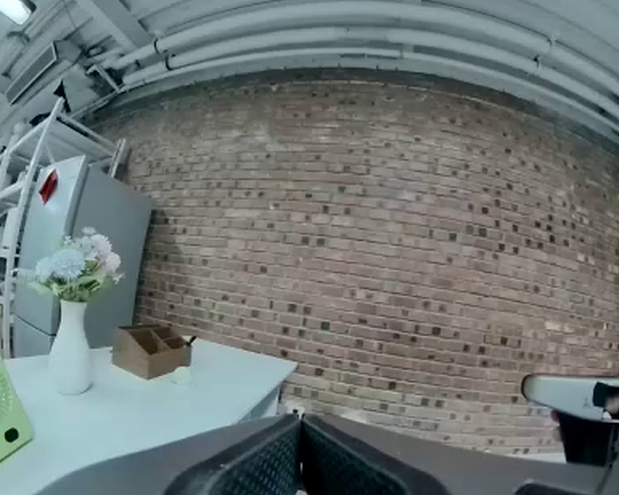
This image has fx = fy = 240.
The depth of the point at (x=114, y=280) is 1.6 ft.
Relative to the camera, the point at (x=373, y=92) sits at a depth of 4.7 ft.
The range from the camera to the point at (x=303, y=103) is 4.8 ft.
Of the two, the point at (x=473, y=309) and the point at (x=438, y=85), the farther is the point at (x=438, y=85).
